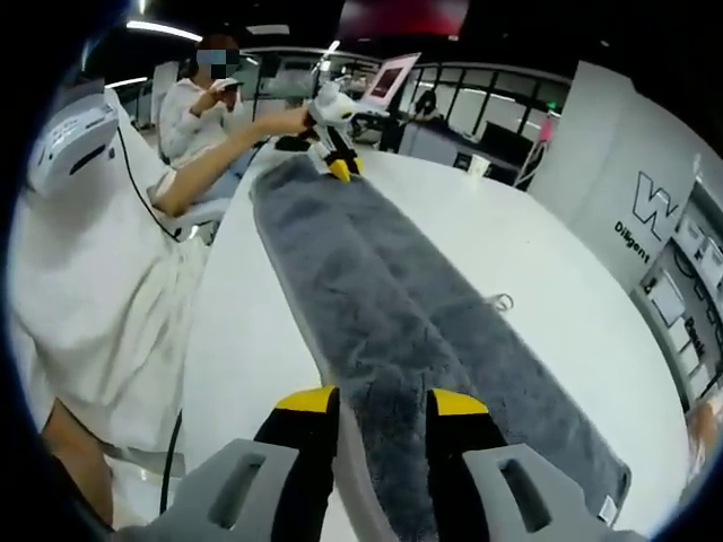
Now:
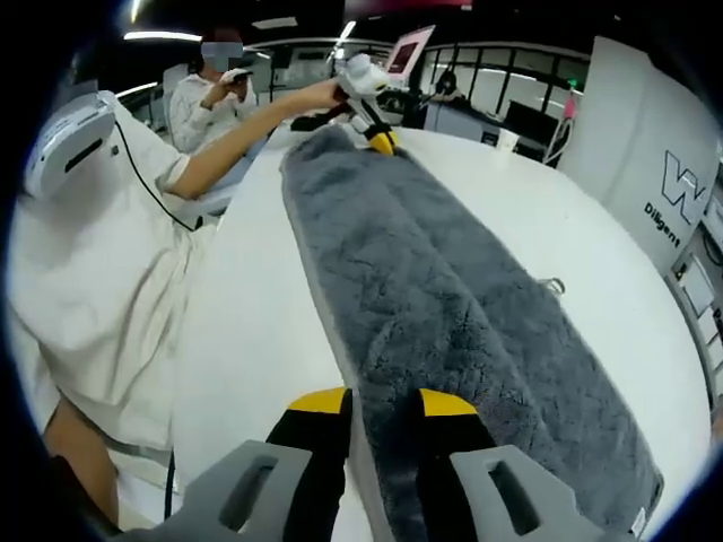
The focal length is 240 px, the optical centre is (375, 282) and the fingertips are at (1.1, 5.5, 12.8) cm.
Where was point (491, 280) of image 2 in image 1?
[443, 302]
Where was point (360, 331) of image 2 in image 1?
[339, 348]
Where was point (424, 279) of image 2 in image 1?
[387, 304]
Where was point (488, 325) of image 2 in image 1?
[442, 341]
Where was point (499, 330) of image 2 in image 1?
[452, 344]
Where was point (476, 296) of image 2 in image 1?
[429, 316]
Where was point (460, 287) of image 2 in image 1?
[416, 310]
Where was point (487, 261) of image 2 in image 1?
[440, 285]
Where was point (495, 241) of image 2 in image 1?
[448, 266]
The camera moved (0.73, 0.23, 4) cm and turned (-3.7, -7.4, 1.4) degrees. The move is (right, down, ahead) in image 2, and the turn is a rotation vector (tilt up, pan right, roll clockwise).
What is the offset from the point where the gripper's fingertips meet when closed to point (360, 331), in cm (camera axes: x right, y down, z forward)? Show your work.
Same point in image 1: (339, 348)
Lens distortion: too large to triangulate
Estimated depth ≈ 14.6 cm
Right of the camera = (x - centre x) · depth / focal length = (360 - 375) · 14.6 / 240 = -0.9 cm
Down from the camera = (y - centre y) · depth / focal length = (331 - 282) · 14.6 / 240 = 3.0 cm
From the fingertips = (right, down, depth) - fingertips = (-0.9, 3.0, 14.6) - (1.1, 5.5, 12.8) = (-2.0, -2.5, 1.8) cm
Is that point where the fingertips would close? no
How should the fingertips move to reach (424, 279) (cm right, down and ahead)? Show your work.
Same point in image 1: (387, 304)
Lens distortion: small
With the camera's turn undone = (387, 304) rotated by (3.7, 7.4, -1.4) degrees = (419, 288)
Parallax in y = 288 - 279 = 9 px, too small to triangulate
Estimated depth ≈ 17.4 cm
Right of the camera = (x - centre x) · depth / focal length = (424 - 375) · 17.4 / 240 = 3.6 cm
Down from the camera = (y - centre y) · depth / focal length = (279 - 282) · 17.4 / 240 = -0.2 cm
From the fingertips = (right, down, depth) - fingertips = (3.6, -0.2, 17.4) - (1.1, 5.5, 12.8) = (2.5, -5.7, 4.6) cm
Is that point where the fingertips would close? no
